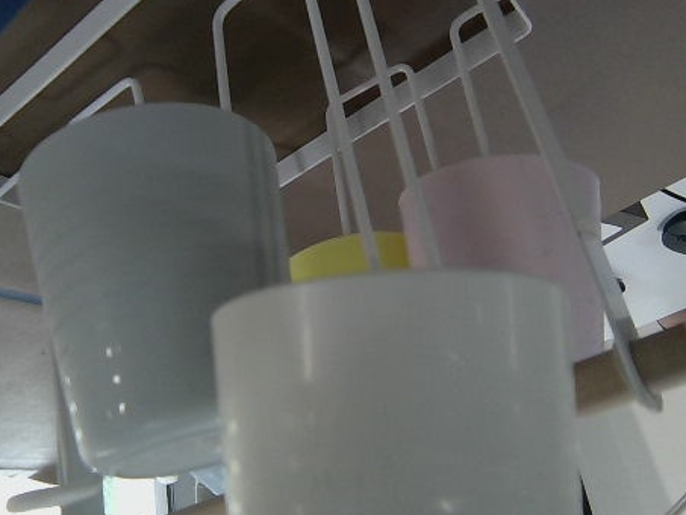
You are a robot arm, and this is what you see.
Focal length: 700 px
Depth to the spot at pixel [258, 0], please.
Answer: I'd estimate 26.1 centimetres.
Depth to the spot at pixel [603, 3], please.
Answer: I'd estimate 30.3 centimetres.
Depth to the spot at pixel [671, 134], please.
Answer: I'd estimate 41.5 centimetres.
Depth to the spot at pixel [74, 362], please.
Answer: I'd estimate 17.1 centimetres.
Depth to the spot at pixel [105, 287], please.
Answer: I'd estimate 16.9 centimetres.
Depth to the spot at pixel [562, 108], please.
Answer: I'd estimate 36.8 centimetres.
